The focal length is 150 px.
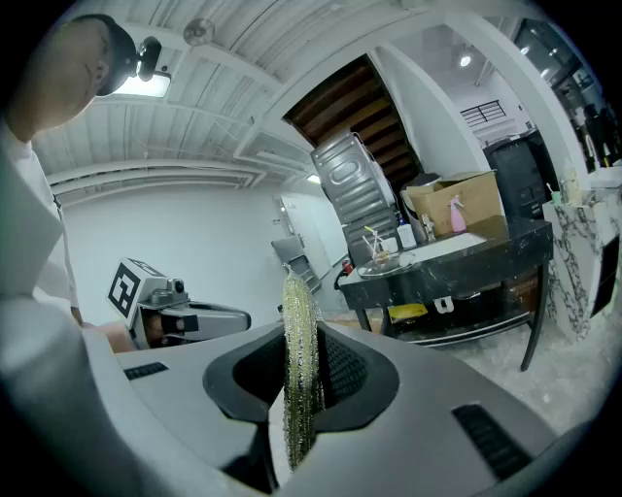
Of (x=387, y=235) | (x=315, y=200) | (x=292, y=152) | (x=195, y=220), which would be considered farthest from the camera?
(x=315, y=200)

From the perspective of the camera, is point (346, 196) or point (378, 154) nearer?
point (346, 196)

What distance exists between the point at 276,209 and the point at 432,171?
2848mm

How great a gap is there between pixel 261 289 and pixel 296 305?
2213mm

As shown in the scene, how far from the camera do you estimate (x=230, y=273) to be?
1.827 metres

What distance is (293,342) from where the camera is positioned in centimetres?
7.8

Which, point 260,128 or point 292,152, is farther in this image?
point 292,152

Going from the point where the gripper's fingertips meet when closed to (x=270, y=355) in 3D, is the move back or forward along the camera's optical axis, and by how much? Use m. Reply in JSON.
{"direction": "back", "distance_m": 0.036}

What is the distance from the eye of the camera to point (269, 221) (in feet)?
8.729

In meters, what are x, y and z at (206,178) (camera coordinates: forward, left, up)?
(1.763, 1.483, 1.020)

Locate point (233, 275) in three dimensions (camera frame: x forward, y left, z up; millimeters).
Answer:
(1847, 1014, -365)

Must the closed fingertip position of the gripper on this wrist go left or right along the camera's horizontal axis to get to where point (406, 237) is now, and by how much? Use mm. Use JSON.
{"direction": "right", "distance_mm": 652}

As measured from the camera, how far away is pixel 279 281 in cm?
239.6

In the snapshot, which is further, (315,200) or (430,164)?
(315,200)

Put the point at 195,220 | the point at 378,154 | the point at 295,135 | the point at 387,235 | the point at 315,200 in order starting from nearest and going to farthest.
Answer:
1. the point at 387,235
2. the point at 195,220
3. the point at 295,135
4. the point at 378,154
5. the point at 315,200

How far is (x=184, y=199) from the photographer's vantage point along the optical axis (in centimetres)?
156.9

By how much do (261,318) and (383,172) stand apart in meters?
3.211

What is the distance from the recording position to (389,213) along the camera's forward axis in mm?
1166

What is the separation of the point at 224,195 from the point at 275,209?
1.055 meters

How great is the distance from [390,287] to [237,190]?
2607 millimetres

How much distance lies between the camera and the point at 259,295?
2.046 meters

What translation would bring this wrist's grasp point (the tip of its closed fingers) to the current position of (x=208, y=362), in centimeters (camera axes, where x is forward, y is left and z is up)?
(-6.3, 3.4, 0.7)

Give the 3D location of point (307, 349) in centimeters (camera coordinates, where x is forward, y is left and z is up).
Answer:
(7.8, 0.1, -6.1)

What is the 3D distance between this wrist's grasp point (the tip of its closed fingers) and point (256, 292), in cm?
214.1

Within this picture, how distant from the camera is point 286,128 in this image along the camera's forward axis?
1664 mm

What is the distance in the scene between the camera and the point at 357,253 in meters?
1.413

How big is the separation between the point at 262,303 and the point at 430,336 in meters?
1.999
